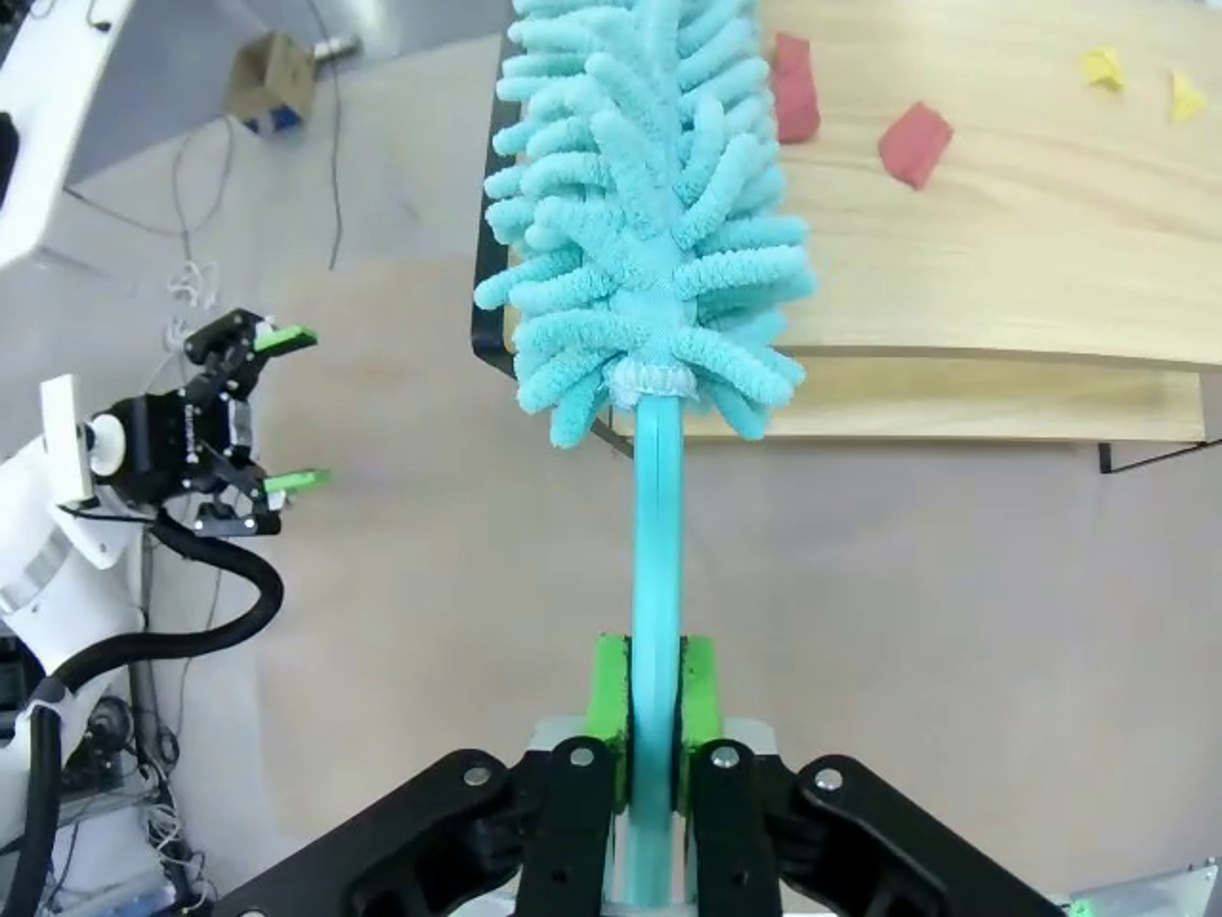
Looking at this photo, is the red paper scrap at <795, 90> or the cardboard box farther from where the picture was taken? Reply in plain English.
I'd go with the cardboard box.
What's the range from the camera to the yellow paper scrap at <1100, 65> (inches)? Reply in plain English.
7.7 inches.
